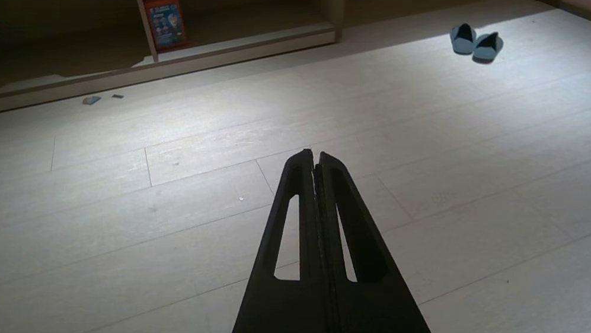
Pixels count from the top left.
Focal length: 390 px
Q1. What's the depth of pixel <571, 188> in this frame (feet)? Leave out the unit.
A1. 3.5

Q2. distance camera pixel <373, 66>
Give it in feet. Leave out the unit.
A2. 5.3

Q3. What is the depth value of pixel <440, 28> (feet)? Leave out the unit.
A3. 6.2

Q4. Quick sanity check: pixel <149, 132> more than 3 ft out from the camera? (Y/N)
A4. Y

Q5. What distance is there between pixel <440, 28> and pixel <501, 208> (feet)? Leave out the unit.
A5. 3.8

